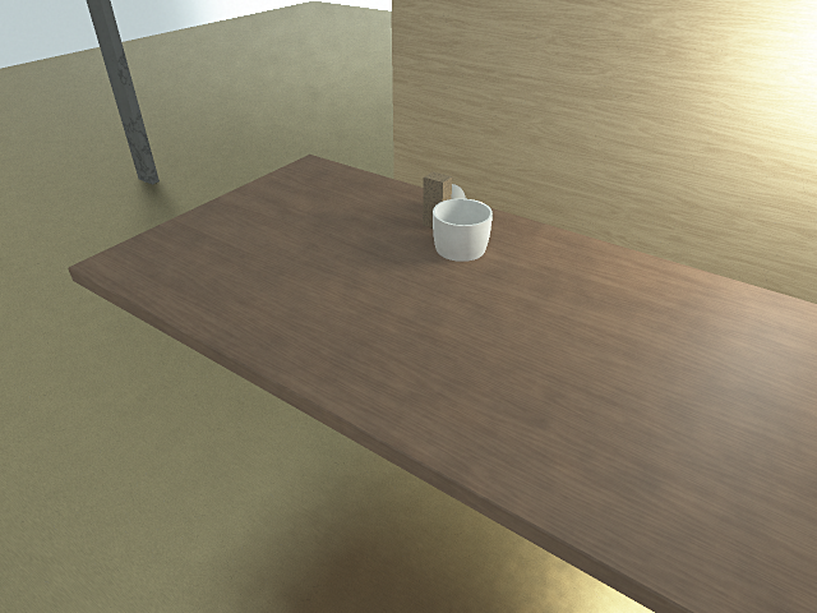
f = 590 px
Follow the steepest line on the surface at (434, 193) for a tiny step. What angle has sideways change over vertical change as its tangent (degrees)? 0°
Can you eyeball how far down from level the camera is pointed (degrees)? 37°
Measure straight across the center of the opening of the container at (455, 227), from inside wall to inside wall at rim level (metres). 0.09 metres
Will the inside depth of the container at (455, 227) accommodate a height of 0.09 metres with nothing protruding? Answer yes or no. No
